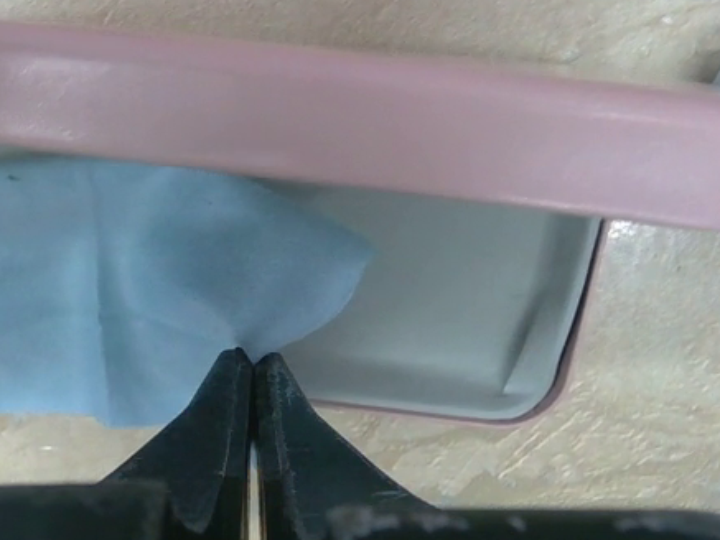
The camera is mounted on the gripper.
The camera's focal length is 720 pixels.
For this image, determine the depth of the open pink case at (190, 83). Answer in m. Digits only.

0.080

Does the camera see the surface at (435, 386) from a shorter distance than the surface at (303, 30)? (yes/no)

no

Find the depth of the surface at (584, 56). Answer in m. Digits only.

0.159

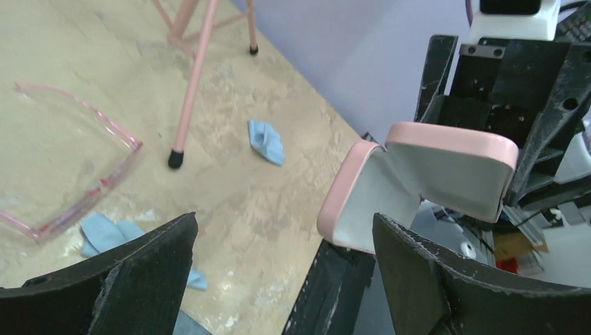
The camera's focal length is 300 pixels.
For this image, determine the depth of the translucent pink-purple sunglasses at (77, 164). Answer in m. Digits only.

0.354

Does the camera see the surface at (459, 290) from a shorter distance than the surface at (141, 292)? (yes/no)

yes

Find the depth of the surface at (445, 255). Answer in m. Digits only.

0.091

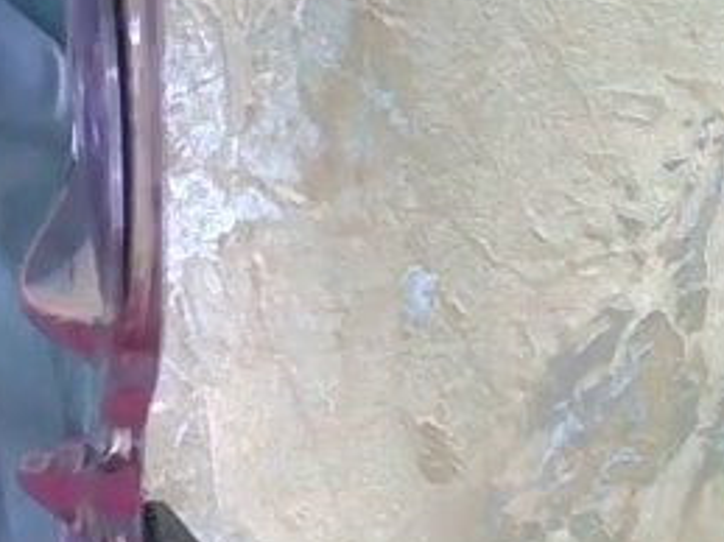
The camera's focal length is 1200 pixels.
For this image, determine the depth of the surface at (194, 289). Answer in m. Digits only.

0.164

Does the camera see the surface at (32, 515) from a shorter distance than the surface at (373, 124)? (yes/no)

yes

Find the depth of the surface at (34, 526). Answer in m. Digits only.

0.143

